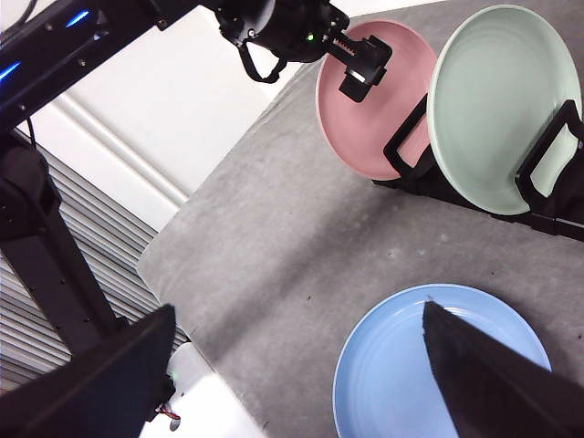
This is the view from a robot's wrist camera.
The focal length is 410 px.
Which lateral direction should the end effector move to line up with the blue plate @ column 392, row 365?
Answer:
Right
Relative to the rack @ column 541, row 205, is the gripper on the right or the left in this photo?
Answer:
Left
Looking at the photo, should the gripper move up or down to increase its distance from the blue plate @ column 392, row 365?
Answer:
Up
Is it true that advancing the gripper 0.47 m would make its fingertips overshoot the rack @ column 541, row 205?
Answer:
Yep
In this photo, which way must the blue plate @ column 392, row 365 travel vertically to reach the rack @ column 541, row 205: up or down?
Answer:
Up
